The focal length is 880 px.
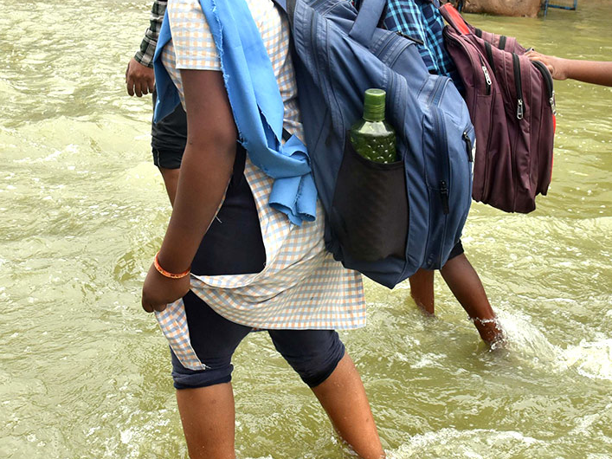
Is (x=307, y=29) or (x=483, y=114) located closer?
(x=307, y=29)

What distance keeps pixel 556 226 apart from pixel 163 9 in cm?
235

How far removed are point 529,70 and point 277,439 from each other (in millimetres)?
1373

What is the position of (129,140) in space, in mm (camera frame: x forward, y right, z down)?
(5687, -1116, -566)

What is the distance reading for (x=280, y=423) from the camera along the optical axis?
2845 millimetres

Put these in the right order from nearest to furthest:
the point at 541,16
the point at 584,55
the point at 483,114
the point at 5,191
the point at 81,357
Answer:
the point at 483,114
the point at 81,357
the point at 5,191
the point at 584,55
the point at 541,16

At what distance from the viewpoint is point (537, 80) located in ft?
8.67

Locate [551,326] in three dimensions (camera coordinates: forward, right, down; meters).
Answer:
(3.45, 0.98, 0.38)

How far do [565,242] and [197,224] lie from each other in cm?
285

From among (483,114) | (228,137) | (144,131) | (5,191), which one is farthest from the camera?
(144,131)

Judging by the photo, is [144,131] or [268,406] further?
[144,131]

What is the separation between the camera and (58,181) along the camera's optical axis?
501 cm

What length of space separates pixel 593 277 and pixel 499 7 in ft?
24.1

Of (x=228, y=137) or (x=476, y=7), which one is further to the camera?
(x=476, y=7)

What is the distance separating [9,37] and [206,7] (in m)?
7.76

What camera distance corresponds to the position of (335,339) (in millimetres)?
2242

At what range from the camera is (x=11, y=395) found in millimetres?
3012

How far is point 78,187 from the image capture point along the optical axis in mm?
4933

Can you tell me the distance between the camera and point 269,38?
6.13 feet

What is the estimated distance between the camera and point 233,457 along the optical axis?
7.69ft

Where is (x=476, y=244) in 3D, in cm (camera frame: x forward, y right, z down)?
(423, 83, 7)

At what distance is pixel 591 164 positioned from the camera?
542cm

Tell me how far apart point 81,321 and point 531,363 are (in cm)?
172
